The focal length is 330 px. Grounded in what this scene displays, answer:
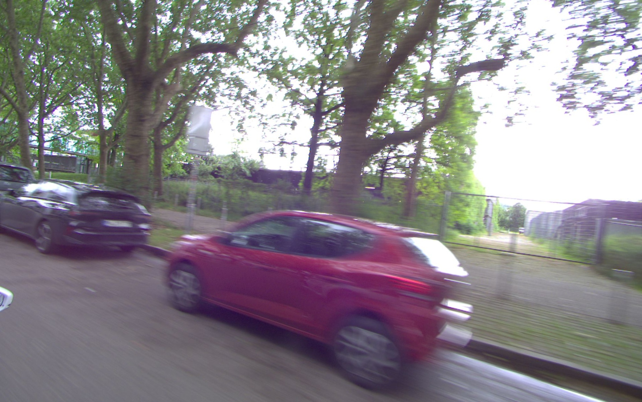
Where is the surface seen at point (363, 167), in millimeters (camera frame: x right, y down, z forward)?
(871, -856, 6955)

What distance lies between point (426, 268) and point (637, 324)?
5.85 metres

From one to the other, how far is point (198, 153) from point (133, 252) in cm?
280

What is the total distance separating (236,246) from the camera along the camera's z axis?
4.13 m

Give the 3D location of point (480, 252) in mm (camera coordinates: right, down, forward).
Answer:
(7297, 1895, 15211)

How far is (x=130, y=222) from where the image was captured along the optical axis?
7.01m

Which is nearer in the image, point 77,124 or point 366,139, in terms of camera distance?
point 366,139

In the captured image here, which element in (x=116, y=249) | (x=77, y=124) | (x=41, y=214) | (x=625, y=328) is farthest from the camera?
(x=77, y=124)

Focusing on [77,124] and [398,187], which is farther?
[77,124]

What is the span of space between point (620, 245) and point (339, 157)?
46.6ft

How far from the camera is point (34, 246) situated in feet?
22.8

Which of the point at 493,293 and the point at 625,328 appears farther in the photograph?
the point at 493,293

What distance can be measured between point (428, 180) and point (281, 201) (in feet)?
45.4

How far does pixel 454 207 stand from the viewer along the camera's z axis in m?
21.0

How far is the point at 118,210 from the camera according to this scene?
6.76m

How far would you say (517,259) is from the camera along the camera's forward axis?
1394cm

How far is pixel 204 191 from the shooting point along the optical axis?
25.7 m

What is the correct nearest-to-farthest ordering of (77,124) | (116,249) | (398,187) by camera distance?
1. (116,249)
2. (398,187)
3. (77,124)

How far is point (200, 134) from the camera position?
865cm

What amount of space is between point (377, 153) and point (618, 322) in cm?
531

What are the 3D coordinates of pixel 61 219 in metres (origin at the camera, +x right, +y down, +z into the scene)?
(-4.87, 0.18, 6.16)

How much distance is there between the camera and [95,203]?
21.3 feet

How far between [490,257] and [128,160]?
14.2m
